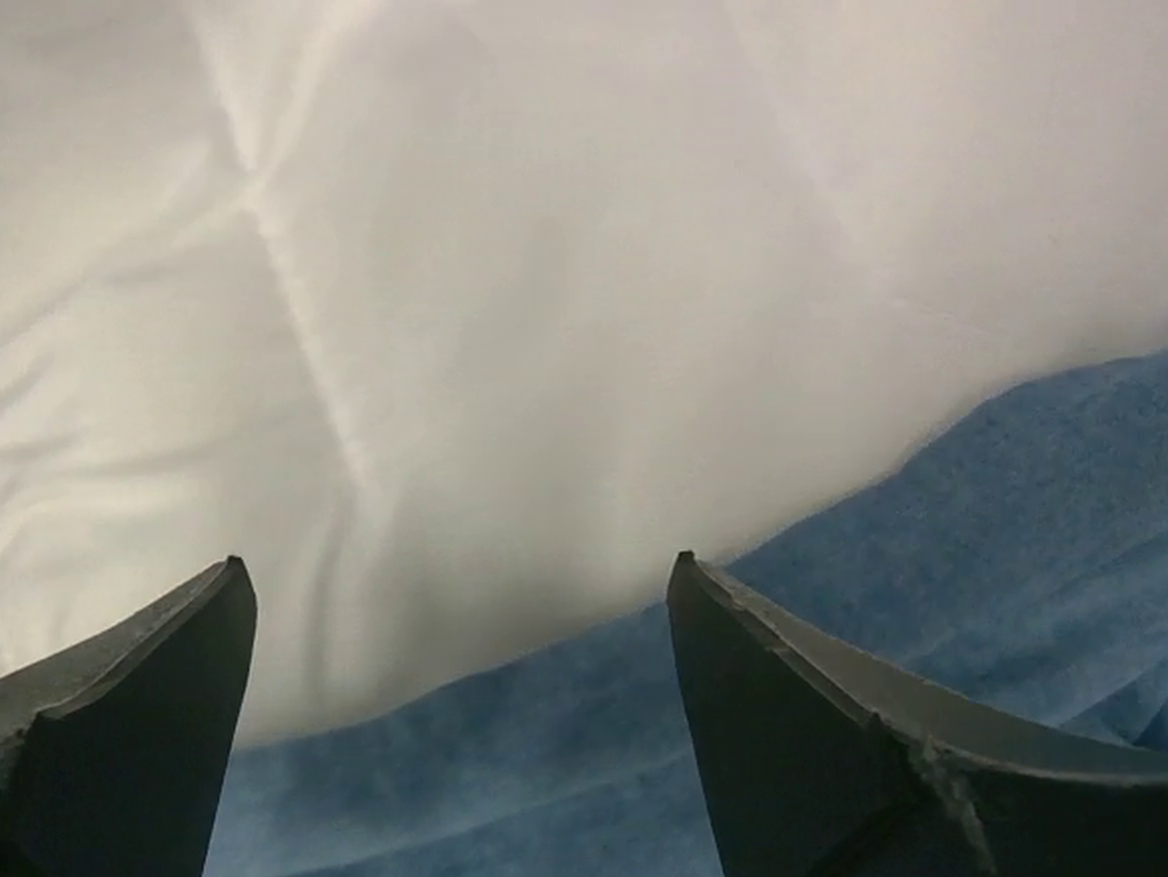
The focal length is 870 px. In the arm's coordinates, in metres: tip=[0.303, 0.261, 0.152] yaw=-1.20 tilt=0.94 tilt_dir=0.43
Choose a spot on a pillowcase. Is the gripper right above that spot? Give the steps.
Pillowcase: at (1025, 540)
Spot straight below the gripper: (482, 566)
Error right in the picture ≈ 0.110 m
Error up in the picture ≈ 0.005 m
Picture right, in the arm's axes = (cos(yaw), sin(yaw)) = (cos(-1.20), sin(-1.20)) = (0.362, -0.932)
Picture up, in the arm's axes = (-sin(yaw), cos(yaw)) = (0.932, 0.362)
Move = error right * picture right + error up * picture up = 0.110 * (0.362, -0.932) + 0.005 * (0.932, 0.362) = (0.044, -0.101) m
New position = tip + move = (0.303, 0.261) + (0.044, -0.101) = (0.347, 0.160) m
Distance to move = sqrt(0.044^2 + (-0.101)^2) = 0.110 m
Lined up (within 0.02 m)? 0.110 >= 0.02, so no
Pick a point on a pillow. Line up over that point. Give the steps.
Pillow: at (524, 260)
Spot straight below the gripper: (482, 566)
Error right in the picture ≈ 0.010 m
Error up in the picture ≈ 0.072 m
Picture right, in the arm's axes = (cos(yaw), sin(yaw)) = (cos(-1.20), sin(-1.20)) = (0.362, -0.932)
Picture up, in the arm's axes = (-sin(yaw), cos(yaw)) = (0.932, 0.362)
Move = error right * picture right + error up * picture up = 0.010 * (0.362, -0.932) + 0.072 * (0.932, 0.362) = (0.071, 0.017) m
New position = tip + move = (0.303, 0.261) + (0.071, 0.017) = (0.374, 0.278) m
Distance to move = sqrt(0.071^2 + 0.017^2) = 0.073 m
Lined up already (within 0.02 m)? 0.073 >= 0.02, so no
